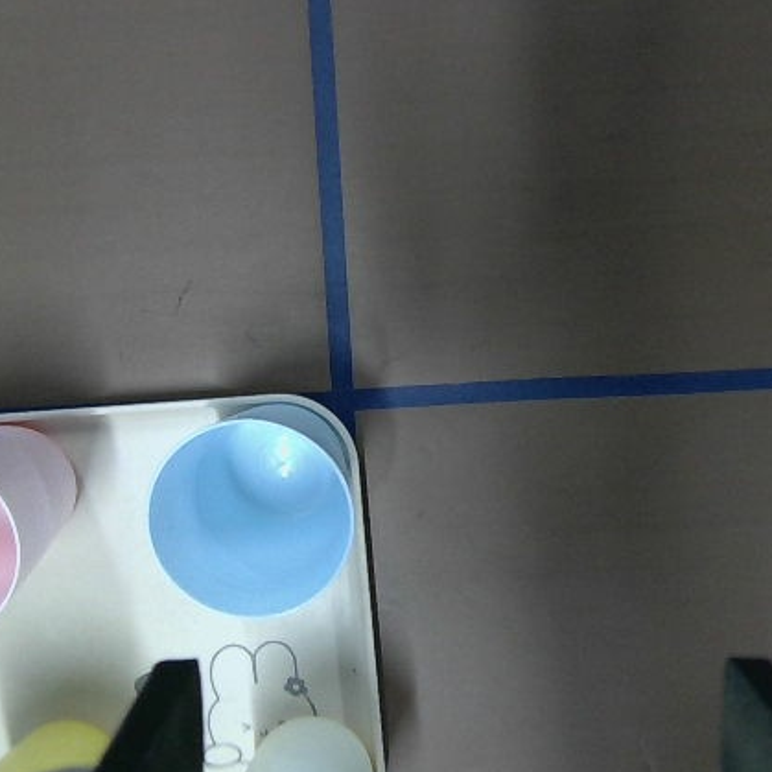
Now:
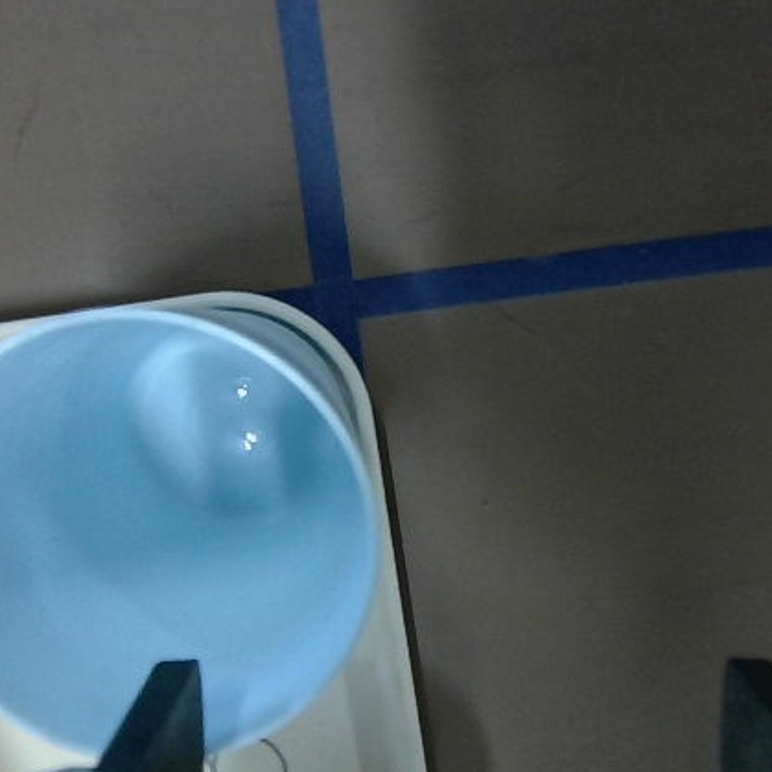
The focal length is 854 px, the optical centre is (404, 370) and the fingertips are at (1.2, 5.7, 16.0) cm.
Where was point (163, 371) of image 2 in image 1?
[246, 434]
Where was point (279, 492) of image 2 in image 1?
[302, 502]
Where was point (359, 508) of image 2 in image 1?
[346, 516]
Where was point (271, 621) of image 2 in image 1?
[297, 566]
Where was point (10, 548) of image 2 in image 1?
[178, 520]
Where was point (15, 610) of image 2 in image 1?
[181, 549]
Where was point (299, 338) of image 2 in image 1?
[322, 421]
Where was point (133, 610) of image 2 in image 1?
[228, 555]
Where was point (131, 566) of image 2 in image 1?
[226, 534]
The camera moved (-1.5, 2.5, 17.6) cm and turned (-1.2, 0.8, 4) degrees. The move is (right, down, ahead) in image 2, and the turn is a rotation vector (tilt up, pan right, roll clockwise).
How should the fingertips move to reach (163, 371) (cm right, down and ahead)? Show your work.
In image 1: (246, 434)
Lens distortion: small
Without the rotation = (246, 434) rotated by (1.2, -0.8, -4) degrees = (238, 427)
Disparity in x = 238 - 163 = 75 px
Pixels from centre = 238 - 404 = -166 px
Depth = (focal length × move right - pixels from centre × move ahead) / disparity = (854 × (-1.5) - (-166) × 17.6) / 75 = (-1281 - (-2921.6)) / 75 = 1640.6 / 75 = 21.9 cm
Right of the camera = (x - centre x) × depth / focal length = (163 - 404) × 21.9 / 854 = -6.2 cm
Down from the camera = (y - centre y) × depth / focal length = (371 - 370) × 21.9 / 854 = 0.0 cm
From the fingertips = (right, down, depth) - fingertips = (-6.2, 0.0, 21.9) - (1.2, 5.7, 16.0) = (-7.4, -5.7, 5.9) cm
Is that point where the fingertips would close? no
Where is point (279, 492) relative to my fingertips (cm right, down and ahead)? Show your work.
In image 1: (302, 502)
Lens distortion: small, but there's too little parallax to triangulate reliably
Estimated depth ≈ 22.0 cm
Right of the camera = (x - centre x) × depth / focal length = (279 - 404) × 22.0 / 854 = -3.2 cm
Down from the camera = (y - centre y) × depth / focal length = (492 - 370) × 22.0 / 854 = 3.1 cm
From the fingertips = (right, down, depth) - fingertips = (-3.2, 3.1, 22.0) - (1.2, 5.7, 16.0) = (-4.4, -2.6, 6.0) cm
Is that point where the fingertips would close? no
